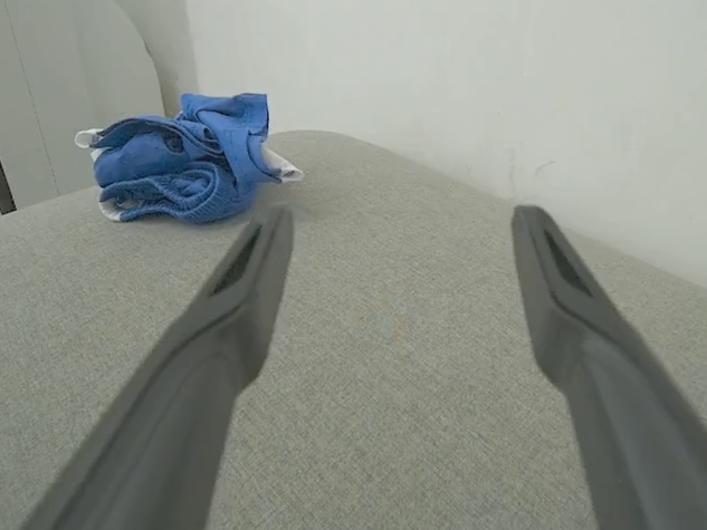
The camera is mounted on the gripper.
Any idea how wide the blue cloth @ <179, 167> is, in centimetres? Around 8.3 centimetres, I'd say.
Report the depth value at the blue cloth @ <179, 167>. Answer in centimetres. Somewhere near 43.5 centimetres.
